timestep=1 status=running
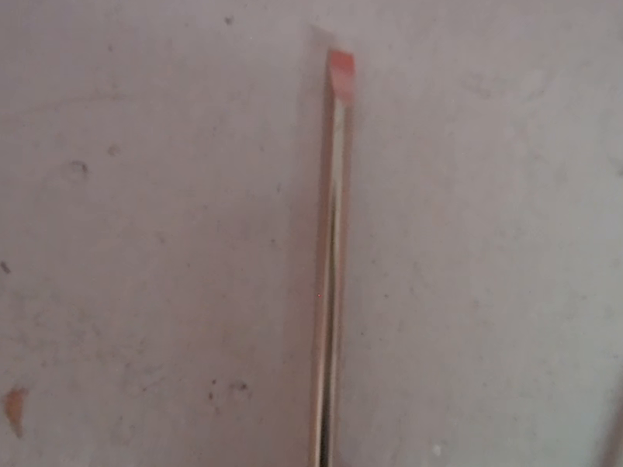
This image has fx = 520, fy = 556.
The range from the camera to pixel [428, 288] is 3.8 inches.
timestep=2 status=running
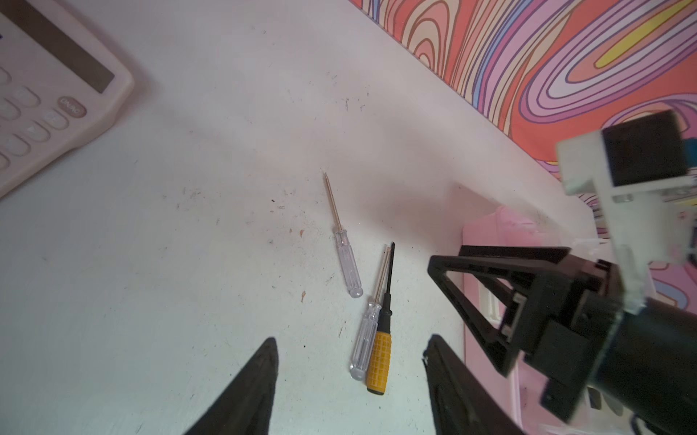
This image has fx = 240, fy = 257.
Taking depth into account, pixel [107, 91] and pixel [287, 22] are 10.0 inches apart.
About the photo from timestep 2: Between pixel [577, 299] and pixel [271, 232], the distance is 9.7 inches.
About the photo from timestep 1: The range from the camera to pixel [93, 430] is 3.6 inches.
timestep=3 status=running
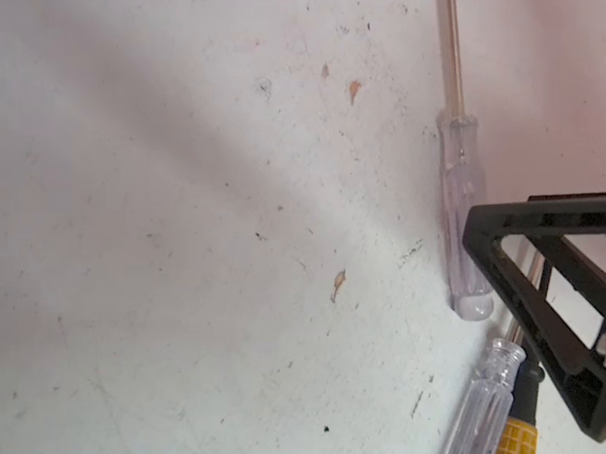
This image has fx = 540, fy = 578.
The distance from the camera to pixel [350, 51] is 7.7 inches.
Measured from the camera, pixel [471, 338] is 8.5 inches away.
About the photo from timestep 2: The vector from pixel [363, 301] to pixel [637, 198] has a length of 9.3 inches.
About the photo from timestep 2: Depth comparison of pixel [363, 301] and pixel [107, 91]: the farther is pixel [363, 301].
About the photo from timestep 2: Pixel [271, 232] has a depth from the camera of 10.3 inches.
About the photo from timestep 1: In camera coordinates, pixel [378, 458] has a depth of 3.8 inches.
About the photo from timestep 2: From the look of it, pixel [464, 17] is 17.9 inches from the camera.
